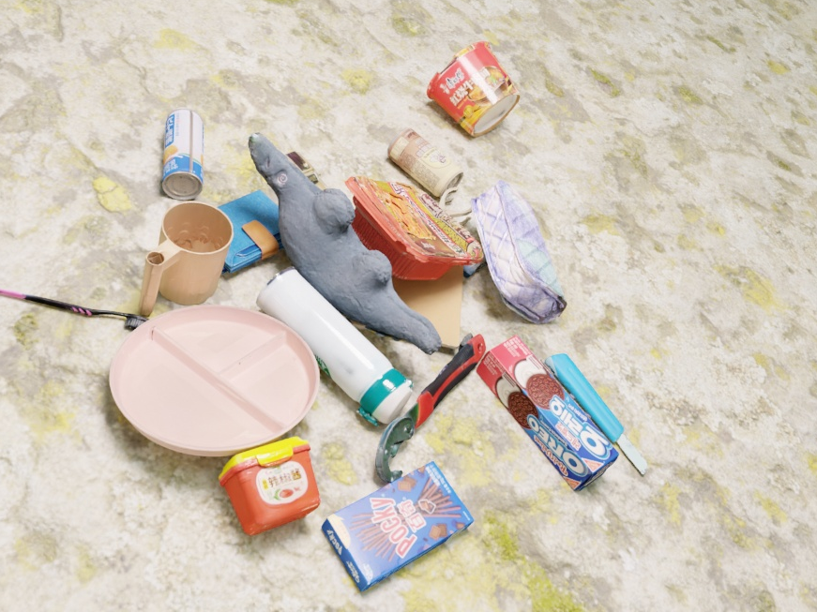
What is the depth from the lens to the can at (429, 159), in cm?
134.7
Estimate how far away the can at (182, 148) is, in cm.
118.9
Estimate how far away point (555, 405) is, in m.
1.08
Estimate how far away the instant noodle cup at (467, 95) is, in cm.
146.5
